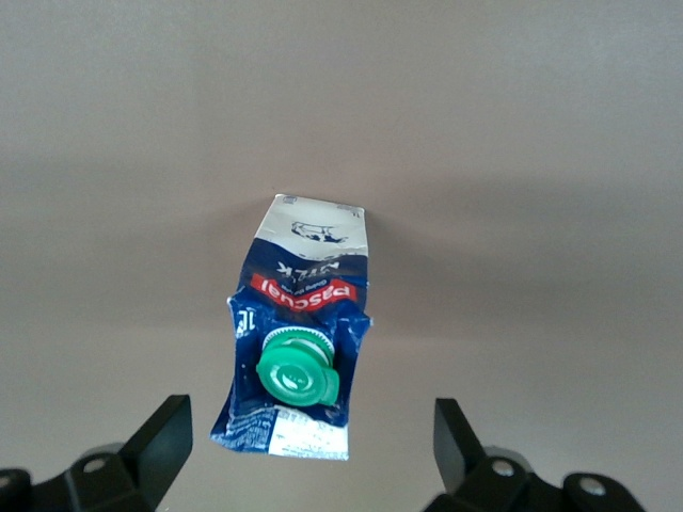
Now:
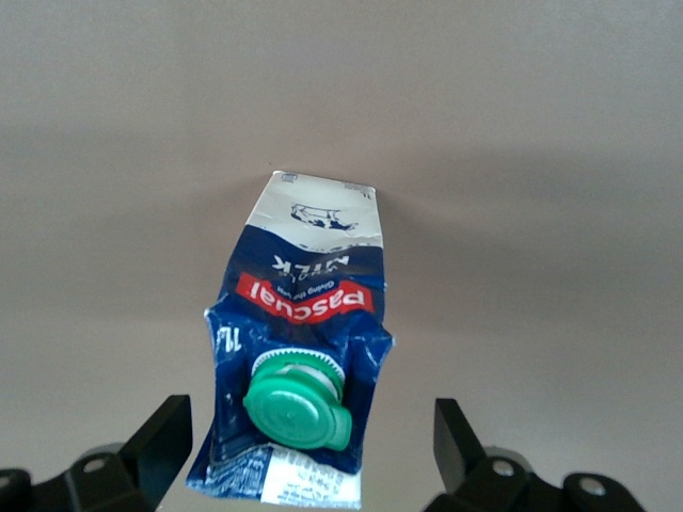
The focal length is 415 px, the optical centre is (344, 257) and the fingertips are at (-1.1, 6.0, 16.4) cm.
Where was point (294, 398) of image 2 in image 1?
[295, 365]
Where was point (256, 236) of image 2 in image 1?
[263, 246]
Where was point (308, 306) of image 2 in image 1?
[306, 299]
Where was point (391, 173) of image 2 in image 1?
[378, 196]
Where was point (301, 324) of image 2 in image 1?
[300, 312]
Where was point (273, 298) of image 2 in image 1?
[278, 292]
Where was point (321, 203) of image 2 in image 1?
[317, 221]
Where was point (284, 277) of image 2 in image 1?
[286, 278]
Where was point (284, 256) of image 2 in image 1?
[286, 262]
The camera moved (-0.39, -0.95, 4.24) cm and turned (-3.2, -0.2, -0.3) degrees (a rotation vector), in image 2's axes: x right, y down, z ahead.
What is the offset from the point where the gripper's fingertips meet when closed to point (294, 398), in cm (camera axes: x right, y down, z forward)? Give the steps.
Same point in image 1: (295, 365)
Lens distortion: small
With the camera's turn undone = (295, 365) rotated by (3.2, 0.2, 0.3) degrees = (297, 340)
Parallax in y = 340 − 398 = -58 px
Pixels from centre = 340 − 257 = 83 px
Depth = (focal length × move down − pixels from centre × move ahead) / parallax = (415 × (-0.95) − 83 × 4.24) / (-58) = (-394.25 − 351.92) / (-58) = -746.17 / (-58) = 12.9 cm
Right of the camera = (x − centre x) × depth / focal length = (294 − 344) × 12.9 / 415 = -1.6 cm
Down from the camera = (y − centre y) × depth / focal length = (398 − 257) × 12.9 / 415 = 4.4 cm
From the fingertips = (right, down, depth) − fingertips = (-1.6, 4.4, 12.9) − (-1.1, 6.0, 16.4) = (-0.5, -1.6, -3.5) cm
Between the fingers? no
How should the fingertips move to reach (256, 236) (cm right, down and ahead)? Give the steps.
Same point in image 1: (263, 246)
Lens distortion: small, but the shift is too small to rely on once the turn is undone
Estimated depth ≈ 19.2 cm
Right of the camera = (x − centre x) × depth / focal length = (256 − 344) × 19.2 / 415 = -4.1 cm
Down from the camera = (y − centre y) × depth / focal length = (236 − 257) × 19.2 / 415 = -1.0 cm
From the fingertips = (right, down, depth) − fingertips = (-4.1, -1.0, 19.2) − (-1.1, 6.0, 16.4) = (-3.0, -7.0, 2.8) cm
Between the fingers? no
